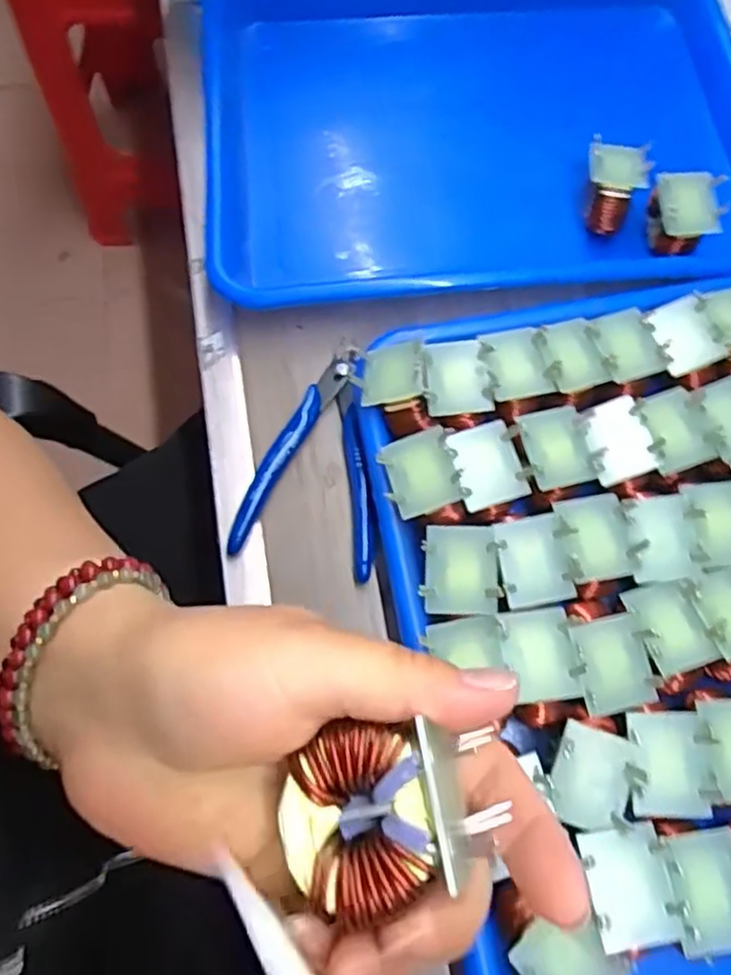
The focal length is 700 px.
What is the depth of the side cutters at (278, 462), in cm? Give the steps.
Edges: (354, 349), (228, 557)
True size ≈ 12.0 cm
Size in the image = sqrt((354 - 228)^2 + (557 - 349)^2) = 243 px
Depth = focal length * true size / size in the image = 700 * 12.0 / 243 = 34.6 cm
